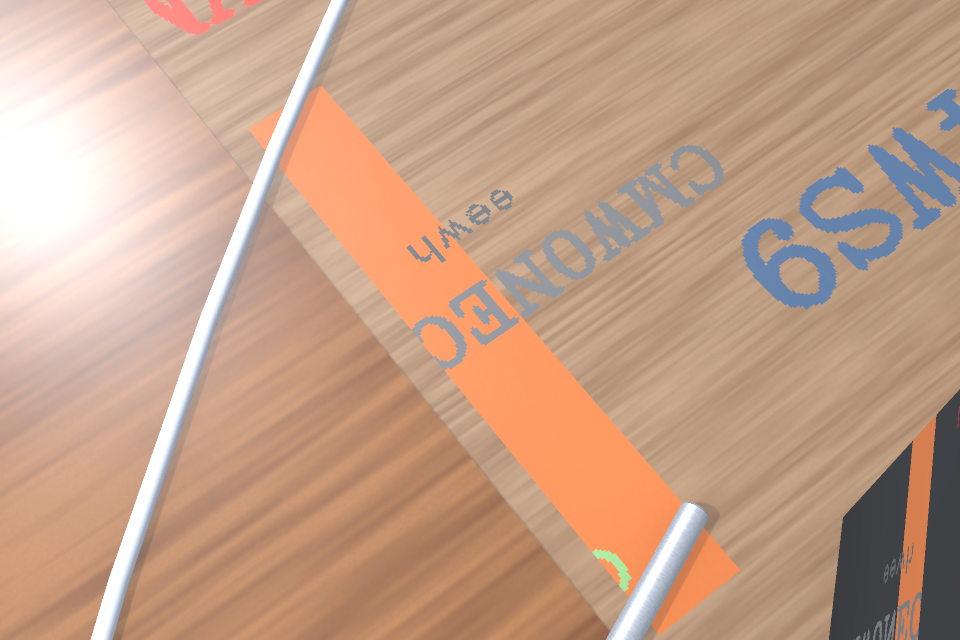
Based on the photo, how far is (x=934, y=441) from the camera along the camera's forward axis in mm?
170

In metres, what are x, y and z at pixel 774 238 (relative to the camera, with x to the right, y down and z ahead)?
(0.062, -0.017, 0.245)

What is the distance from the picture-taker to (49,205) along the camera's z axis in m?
0.25

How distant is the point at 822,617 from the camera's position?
20.9cm

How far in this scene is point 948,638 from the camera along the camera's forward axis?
14.5cm

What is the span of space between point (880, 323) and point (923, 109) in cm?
5.6

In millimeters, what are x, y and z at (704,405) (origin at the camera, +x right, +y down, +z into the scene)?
(44, 17, 228)

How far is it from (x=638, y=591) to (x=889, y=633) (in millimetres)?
48

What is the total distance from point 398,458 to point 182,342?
0.05m

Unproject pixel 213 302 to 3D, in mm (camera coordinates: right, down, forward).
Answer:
(-53, -3, 234)

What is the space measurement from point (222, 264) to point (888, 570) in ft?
0.45

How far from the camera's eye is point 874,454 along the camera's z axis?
0.22m

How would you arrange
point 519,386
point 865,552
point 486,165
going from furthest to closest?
point 486,165 > point 519,386 > point 865,552

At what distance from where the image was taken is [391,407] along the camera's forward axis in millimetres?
227

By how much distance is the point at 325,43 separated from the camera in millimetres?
264

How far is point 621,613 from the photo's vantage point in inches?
8.09

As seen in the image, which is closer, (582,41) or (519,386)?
(519,386)

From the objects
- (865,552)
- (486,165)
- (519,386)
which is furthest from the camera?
(486,165)

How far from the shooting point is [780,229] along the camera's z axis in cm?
24.6

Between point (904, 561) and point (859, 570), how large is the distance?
26 millimetres

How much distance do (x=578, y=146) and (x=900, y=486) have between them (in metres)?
0.11

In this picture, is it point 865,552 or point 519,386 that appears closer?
point 865,552
